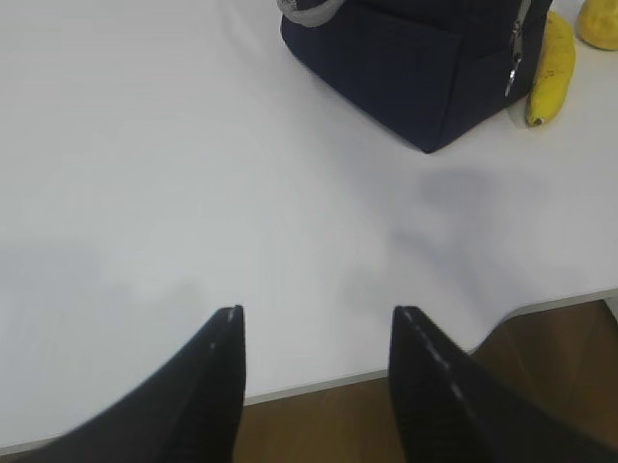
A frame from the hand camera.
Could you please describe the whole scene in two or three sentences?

A dark navy fabric bag or case sits near the top of a plain white surface, with a banana and part of another rounded yellow item to its right. A greyish rounded object is partly visible at the top edge, beside the dark bag. Two black gripper fingers reach in from the bottom, and a brown floor shows beyond the edge of the surface.

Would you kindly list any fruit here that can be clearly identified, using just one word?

Banana

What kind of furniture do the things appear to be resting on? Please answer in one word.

Table

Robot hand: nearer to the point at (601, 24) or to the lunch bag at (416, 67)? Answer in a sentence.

Comparing distances from the fingertips to the point at (601, 24) and to the lunch bag at (416, 67), the shorter one belongs to the lunch bag.

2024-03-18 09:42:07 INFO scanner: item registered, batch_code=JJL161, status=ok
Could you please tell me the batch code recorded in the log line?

JJL161

